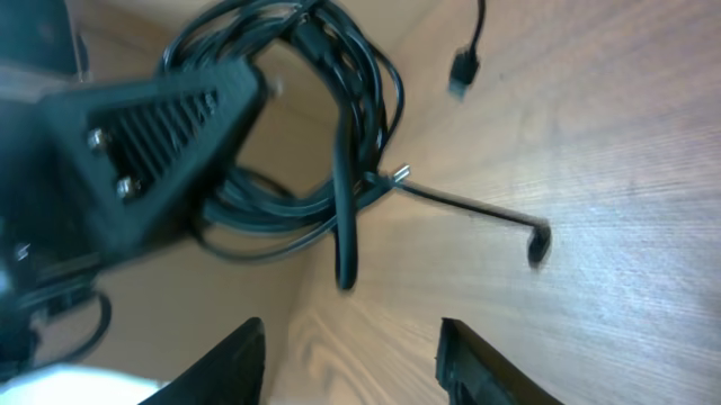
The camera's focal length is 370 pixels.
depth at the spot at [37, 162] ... 13 cm.
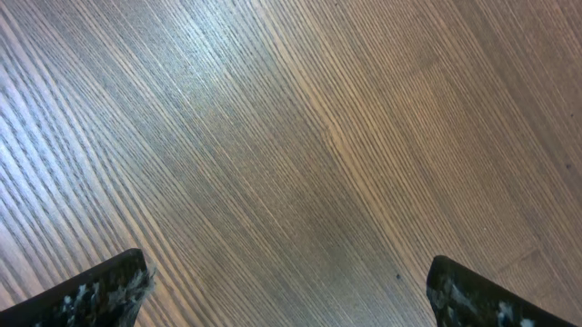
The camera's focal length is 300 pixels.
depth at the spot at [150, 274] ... 19 cm.
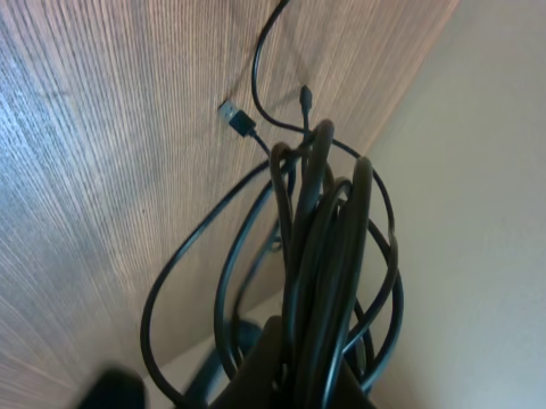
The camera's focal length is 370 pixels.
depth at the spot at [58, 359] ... 48 cm.
